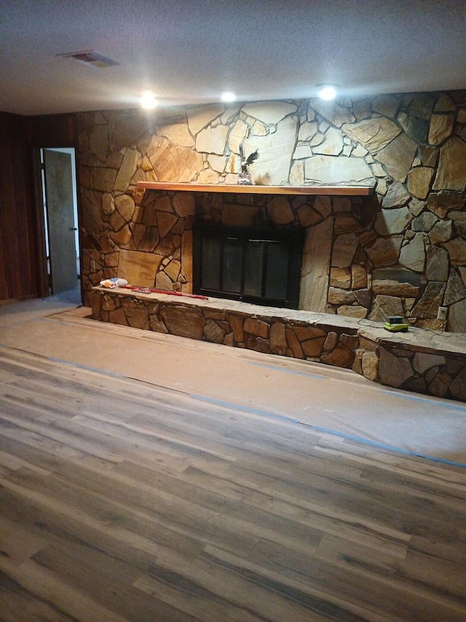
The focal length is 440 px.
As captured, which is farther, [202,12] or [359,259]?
[359,259]

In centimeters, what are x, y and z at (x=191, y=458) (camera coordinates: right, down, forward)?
(-22, 77, 232)

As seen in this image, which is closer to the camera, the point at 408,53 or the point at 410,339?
the point at 408,53

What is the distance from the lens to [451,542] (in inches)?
70.8

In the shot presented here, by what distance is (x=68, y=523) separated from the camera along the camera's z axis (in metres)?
1.83

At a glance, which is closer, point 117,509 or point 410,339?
point 117,509

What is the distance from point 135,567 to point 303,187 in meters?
3.00

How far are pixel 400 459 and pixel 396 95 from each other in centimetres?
275

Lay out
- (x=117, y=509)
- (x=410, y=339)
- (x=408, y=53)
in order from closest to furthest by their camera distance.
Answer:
(x=117, y=509), (x=408, y=53), (x=410, y=339)

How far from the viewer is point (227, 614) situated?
4.77 ft

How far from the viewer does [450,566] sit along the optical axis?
1.68m

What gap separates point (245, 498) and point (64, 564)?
0.78 metres

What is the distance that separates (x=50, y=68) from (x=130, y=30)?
114 cm

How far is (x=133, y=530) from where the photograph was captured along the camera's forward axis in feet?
5.91

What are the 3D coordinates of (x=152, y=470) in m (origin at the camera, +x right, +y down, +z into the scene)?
(-0.40, 0.79, 2.20)

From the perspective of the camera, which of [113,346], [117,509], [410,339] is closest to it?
[117,509]

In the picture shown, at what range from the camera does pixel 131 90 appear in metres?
3.75

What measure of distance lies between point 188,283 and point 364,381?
2.15 metres

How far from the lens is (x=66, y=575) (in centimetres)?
158

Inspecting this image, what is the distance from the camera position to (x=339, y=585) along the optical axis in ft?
5.19

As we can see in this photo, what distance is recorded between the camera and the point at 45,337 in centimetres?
417

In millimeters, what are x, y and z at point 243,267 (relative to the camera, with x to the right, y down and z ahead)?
(104, -422, 4359)

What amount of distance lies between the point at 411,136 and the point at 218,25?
197 centimetres
